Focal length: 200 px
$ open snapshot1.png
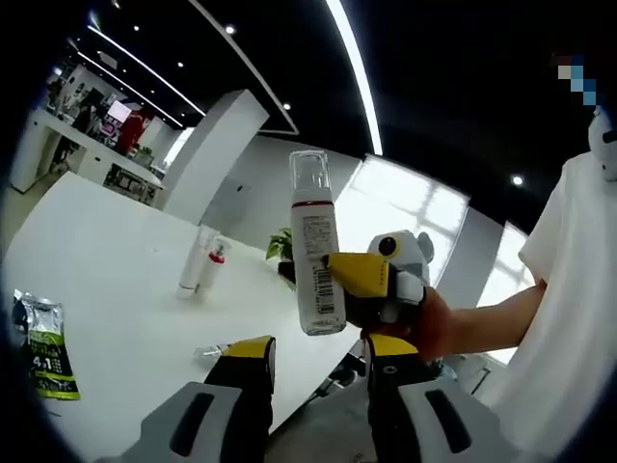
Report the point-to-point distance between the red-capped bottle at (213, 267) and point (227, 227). 9.7 ft
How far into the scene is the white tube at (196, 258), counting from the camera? 1.3 ft
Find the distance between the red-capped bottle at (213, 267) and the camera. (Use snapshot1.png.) 1.4 ft
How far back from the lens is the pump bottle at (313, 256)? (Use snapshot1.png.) 0.4 ft
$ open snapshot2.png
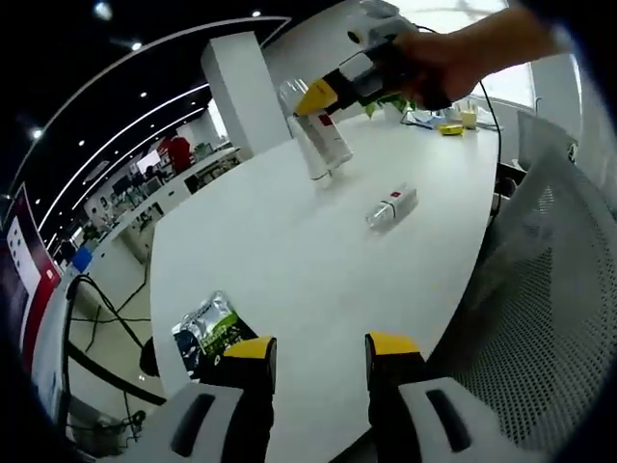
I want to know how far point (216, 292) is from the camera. 0.9 ft
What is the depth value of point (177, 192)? 6.0 ft
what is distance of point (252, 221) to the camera 1.4 ft
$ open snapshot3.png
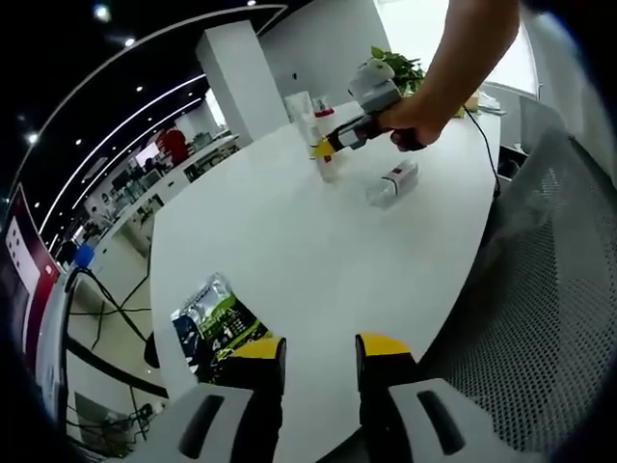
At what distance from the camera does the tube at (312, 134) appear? 1.1 ft
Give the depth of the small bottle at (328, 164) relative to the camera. 1.2 ft
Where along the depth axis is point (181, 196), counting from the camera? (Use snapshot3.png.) 2.5 ft
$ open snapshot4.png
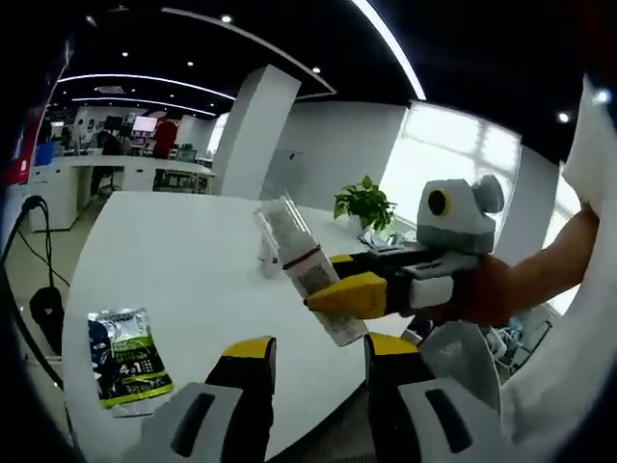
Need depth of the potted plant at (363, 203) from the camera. 3.8 ft
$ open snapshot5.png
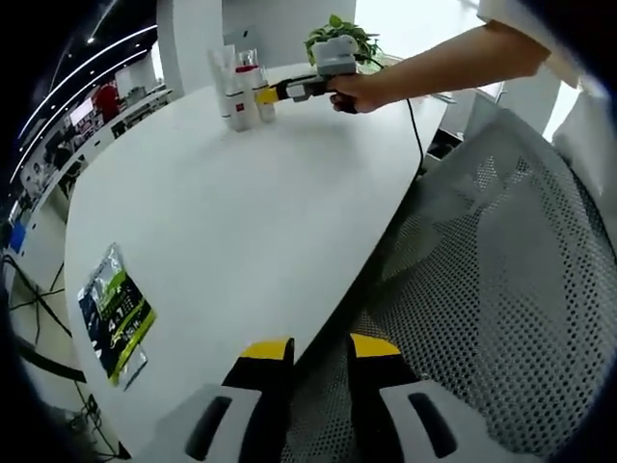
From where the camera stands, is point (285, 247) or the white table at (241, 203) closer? point (285, 247)
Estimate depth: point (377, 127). 1.2 ft
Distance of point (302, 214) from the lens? 0.7 ft
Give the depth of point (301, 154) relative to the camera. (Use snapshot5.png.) 0.9 ft
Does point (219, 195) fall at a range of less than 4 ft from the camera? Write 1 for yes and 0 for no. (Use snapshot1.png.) 0
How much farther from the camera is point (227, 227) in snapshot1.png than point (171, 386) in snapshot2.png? 9.7 ft
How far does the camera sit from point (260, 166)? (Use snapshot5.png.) 0.9 ft
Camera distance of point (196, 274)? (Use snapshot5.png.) 0.6 ft
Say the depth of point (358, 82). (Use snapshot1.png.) 4.7 ft
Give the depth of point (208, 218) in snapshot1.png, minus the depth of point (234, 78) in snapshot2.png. 4.4 ft
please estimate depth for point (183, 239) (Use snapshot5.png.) 0.6 ft
